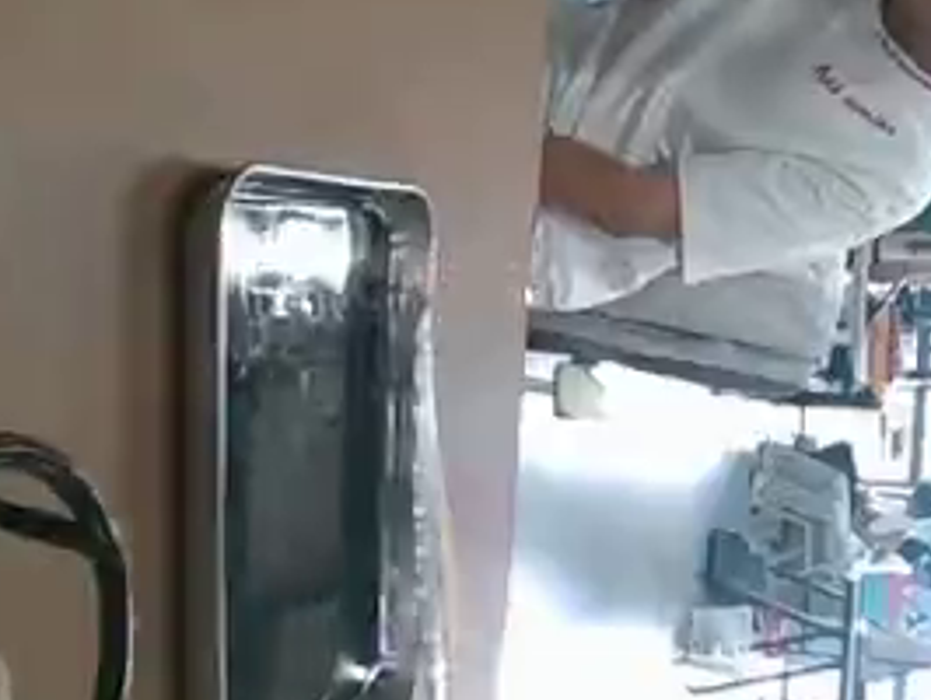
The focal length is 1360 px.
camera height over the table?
about 27 centimetres
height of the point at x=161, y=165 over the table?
about 0 centimetres
